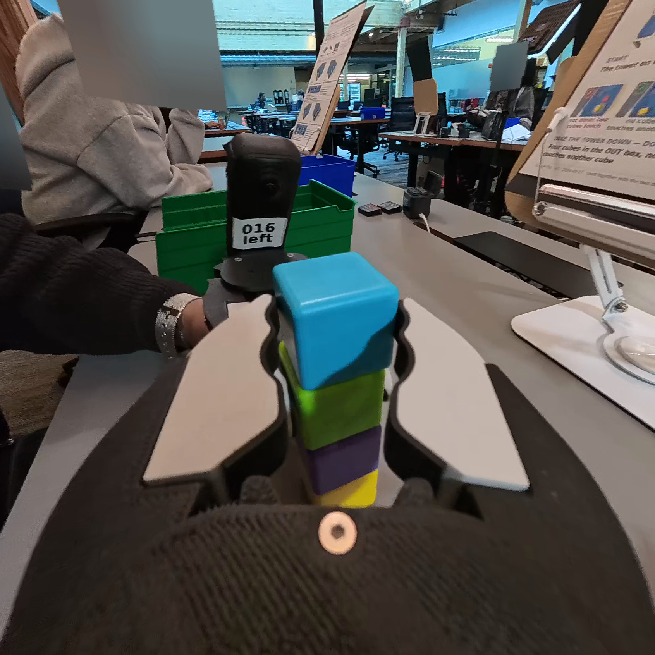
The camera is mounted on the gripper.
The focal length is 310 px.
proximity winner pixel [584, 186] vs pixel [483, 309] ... pixel [584, 186]
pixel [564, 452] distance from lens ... 3 inches
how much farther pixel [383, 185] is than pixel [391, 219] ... 12 inches
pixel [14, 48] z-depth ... 48 inches
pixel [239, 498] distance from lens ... 3 inches
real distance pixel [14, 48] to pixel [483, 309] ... 77 inches
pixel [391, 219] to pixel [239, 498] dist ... 28 inches
